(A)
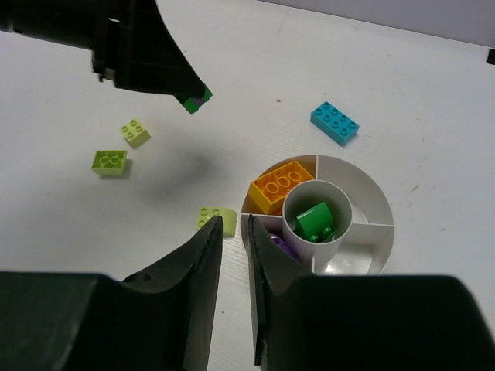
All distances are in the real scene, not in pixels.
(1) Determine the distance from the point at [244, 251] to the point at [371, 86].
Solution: 32.1 cm
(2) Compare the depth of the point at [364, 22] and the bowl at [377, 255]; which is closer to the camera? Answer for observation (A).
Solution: The bowl at [377, 255]
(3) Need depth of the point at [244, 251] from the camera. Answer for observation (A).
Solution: 38.2 cm
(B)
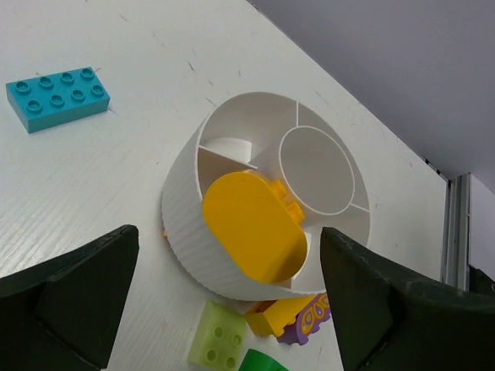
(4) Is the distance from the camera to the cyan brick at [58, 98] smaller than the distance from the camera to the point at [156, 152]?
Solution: Yep
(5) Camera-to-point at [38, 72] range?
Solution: 26.4 cm
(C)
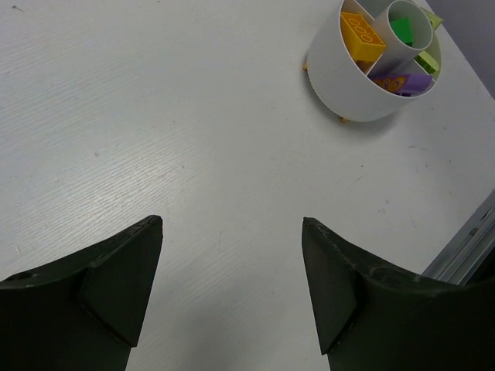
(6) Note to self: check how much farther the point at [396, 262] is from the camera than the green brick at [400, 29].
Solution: 6.5 cm
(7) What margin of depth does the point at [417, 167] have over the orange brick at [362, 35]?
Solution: 12.3 cm
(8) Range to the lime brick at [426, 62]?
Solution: 35.8 cm
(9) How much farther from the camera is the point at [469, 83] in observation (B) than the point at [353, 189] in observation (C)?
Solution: 7.2 cm
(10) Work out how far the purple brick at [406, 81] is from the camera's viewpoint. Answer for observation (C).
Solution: 31.8 cm
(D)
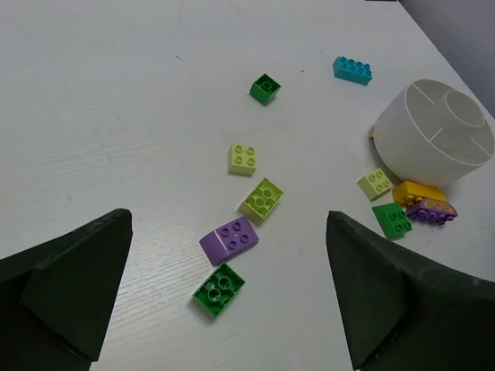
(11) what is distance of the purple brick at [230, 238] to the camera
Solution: 38.6 cm
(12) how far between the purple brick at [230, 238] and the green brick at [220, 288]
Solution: 5.6 cm
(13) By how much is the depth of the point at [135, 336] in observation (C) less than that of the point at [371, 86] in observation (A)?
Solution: 35.3 cm
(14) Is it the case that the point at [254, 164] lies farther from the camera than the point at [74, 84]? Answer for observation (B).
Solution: Nope
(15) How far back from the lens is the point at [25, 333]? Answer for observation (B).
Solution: 7.1 cm
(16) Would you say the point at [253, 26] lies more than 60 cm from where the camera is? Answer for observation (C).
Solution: Nope
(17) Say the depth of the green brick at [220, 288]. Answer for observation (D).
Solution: 35.5 cm
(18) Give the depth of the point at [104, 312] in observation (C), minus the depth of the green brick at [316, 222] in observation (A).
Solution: -20.4 cm
